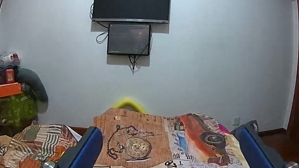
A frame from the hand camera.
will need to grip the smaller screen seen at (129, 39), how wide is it Approximately 0.40 m.
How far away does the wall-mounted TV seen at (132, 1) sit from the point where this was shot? About 1.51 m.
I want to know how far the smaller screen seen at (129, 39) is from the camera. The depth is 1.55 m.
